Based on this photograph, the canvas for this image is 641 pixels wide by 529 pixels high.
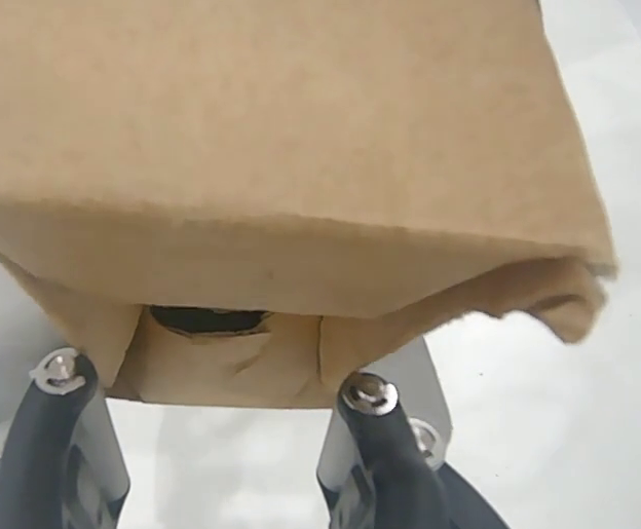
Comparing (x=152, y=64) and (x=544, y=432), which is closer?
(x=152, y=64)

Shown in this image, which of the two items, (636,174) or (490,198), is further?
(636,174)

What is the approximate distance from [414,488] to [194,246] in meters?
0.053

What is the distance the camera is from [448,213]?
5.3 cm

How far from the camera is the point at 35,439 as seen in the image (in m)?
0.071

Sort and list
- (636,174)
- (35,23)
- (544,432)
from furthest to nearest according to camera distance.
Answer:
(636,174), (544,432), (35,23)

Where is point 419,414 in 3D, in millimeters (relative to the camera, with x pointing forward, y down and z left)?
(103, 30, -19)

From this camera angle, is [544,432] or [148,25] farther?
[544,432]

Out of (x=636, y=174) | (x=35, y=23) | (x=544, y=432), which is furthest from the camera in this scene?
(x=636, y=174)

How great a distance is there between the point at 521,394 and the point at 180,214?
0.238 m

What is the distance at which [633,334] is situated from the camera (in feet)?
0.908

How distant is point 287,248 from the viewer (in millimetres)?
52

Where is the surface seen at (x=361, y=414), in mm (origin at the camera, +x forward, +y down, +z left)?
(92, 27, -7)

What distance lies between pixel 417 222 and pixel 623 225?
31.8 centimetres

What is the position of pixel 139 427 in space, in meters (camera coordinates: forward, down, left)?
(0.213, 0.075, 0.082)

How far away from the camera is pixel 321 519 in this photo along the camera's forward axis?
202 mm

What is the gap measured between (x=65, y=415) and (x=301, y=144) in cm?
6.0

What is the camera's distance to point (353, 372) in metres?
0.101

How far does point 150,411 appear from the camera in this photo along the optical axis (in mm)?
219

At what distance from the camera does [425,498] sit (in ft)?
0.252

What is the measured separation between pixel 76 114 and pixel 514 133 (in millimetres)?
49

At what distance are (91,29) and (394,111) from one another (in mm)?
37

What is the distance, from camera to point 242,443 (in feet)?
0.709
